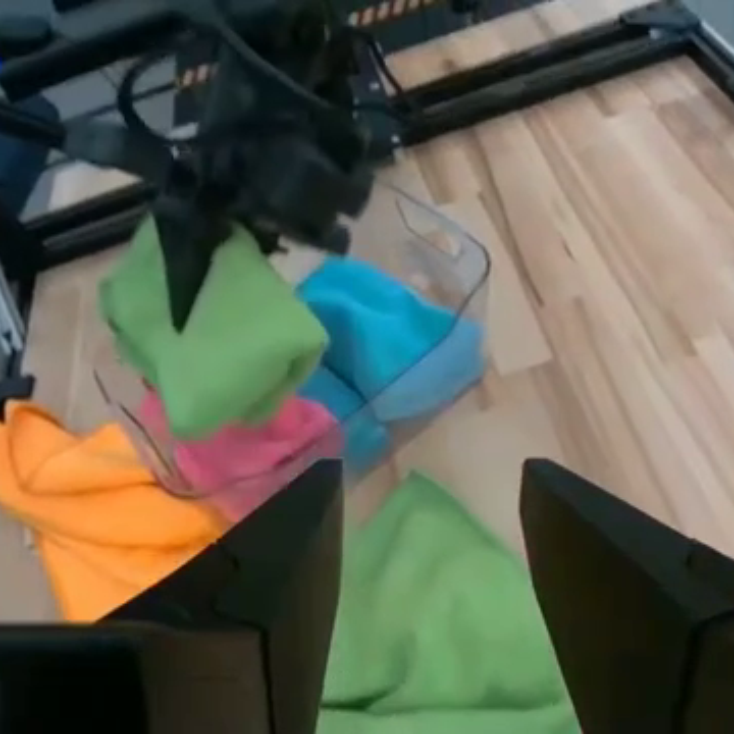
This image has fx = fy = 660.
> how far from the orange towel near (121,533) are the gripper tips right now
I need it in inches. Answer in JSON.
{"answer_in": 16.8}
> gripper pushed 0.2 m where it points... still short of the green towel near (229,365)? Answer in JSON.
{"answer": true}
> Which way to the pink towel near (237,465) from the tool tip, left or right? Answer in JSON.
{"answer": "left"}
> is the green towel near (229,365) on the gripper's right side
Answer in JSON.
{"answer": false}
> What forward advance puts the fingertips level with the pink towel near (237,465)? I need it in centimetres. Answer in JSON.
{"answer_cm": 26.6}
